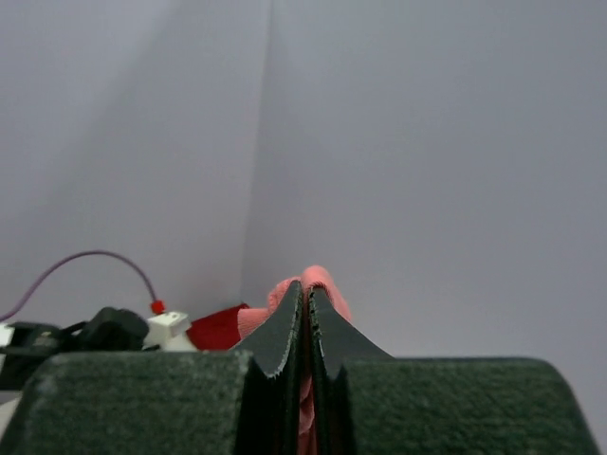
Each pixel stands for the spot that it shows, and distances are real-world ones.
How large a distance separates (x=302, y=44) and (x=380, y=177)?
1.245 ft

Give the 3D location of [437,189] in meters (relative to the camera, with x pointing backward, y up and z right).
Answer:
(-0.727, 0.087, 0.247)

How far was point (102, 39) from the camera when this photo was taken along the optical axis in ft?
2.268

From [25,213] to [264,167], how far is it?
0.568 meters

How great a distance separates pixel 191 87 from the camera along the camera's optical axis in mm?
849

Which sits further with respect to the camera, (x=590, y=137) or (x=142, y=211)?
(x=142, y=211)

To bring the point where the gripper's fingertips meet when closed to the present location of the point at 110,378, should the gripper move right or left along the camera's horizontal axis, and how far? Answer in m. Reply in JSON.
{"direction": "left", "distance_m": 0.016}

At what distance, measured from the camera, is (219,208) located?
41.13 inches

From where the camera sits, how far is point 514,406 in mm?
31

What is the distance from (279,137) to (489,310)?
2.151 feet

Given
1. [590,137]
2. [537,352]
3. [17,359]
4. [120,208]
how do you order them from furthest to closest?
[120,208]
[537,352]
[590,137]
[17,359]

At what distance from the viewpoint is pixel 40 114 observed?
0.667m

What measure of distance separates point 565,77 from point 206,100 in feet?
2.368

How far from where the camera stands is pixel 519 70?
0.592m

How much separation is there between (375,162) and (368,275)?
265 millimetres

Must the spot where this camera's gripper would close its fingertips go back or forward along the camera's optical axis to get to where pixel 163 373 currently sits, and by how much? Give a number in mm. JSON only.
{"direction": "back", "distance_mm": 116}

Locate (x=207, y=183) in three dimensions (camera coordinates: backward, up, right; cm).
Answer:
(-98.3, 13.2, -27.4)

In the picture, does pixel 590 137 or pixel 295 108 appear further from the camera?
pixel 295 108

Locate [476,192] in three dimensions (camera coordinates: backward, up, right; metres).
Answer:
(-0.678, 0.074, 0.302)

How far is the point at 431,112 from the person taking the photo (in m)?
0.704

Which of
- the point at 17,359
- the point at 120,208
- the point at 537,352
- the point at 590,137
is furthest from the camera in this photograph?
the point at 120,208

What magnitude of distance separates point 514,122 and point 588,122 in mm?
101

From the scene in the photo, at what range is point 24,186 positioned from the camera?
69.1cm

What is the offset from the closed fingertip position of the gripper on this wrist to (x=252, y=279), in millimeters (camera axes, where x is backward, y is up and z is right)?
(-1060, -130, -188)

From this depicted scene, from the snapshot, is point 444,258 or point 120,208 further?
point 120,208

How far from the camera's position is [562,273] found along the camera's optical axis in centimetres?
60.8

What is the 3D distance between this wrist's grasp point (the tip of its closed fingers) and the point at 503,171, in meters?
0.605
